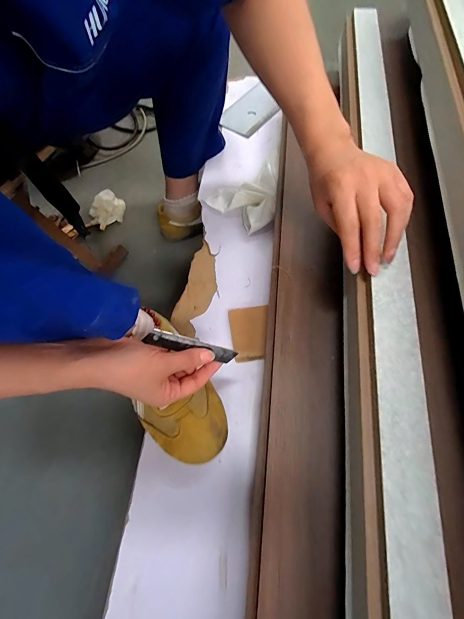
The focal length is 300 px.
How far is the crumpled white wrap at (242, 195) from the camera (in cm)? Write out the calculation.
Edge pixels: (204, 202), (278, 160)
Real size parallel to the image plane ≈ 15.5 cm
Apparent size = √((278 - 204)² + (202 - 160)²) = 85 px
Depth = focal length · real size / apparent size = 300 · 15.5 / 85 = 54.7 cm
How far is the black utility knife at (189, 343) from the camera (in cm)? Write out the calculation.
Edge pixels: (146, 335), (234, 358)
Real size parallel to the image plane ≈ 9.9 cm
Apparent size = √((234 - 146)² + (358 - 335)²) = 91 px
Depth = focal length · real size / apparent size = 300 · 9.9 / 91 = 32.6 cm
